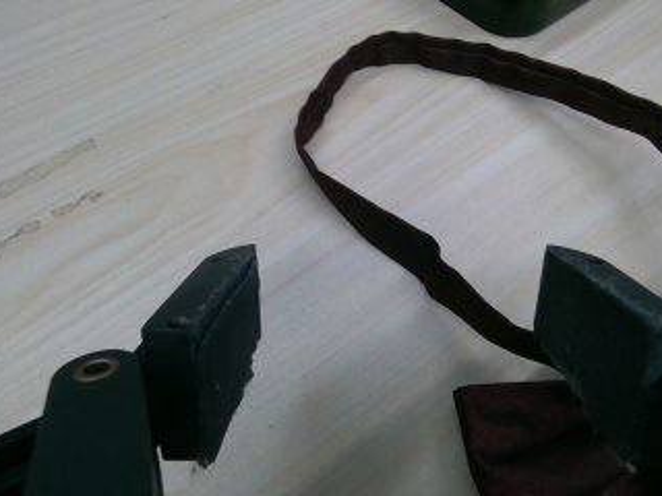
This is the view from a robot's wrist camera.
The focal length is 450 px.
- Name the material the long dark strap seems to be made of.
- Fabric
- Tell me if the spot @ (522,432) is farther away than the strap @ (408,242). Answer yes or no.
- no
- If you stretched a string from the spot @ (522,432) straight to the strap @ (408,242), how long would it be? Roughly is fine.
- about 0.06 metres
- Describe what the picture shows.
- A gripper's two dark jaws are held over a pale wood-grain surface where a dark maroon fabric item with a long looping strap lies, with part of a dark green object at the top edge.
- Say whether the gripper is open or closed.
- Open
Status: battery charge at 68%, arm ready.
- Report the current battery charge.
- 68%
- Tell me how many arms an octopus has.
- Eight
